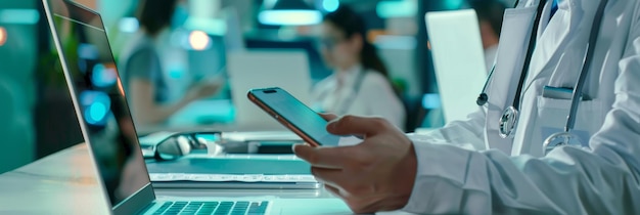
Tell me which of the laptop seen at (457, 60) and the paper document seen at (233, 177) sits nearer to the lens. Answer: the paper document
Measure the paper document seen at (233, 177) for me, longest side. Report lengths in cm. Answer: 23.8 centimeters
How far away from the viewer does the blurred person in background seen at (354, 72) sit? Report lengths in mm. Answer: 4204 millimeters
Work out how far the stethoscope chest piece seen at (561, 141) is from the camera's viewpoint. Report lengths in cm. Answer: 145.5 centimeters
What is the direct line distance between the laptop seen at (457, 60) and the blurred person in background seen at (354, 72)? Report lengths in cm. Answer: 194.1 centimeters
